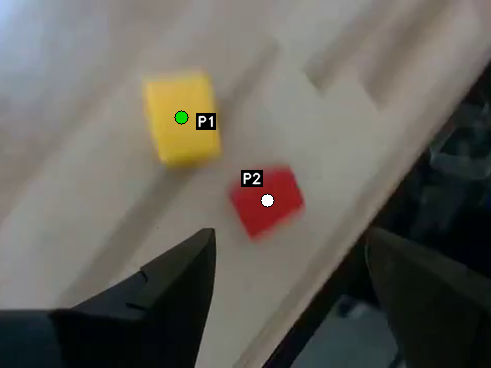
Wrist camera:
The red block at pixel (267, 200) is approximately 3.7 centimetres in width.
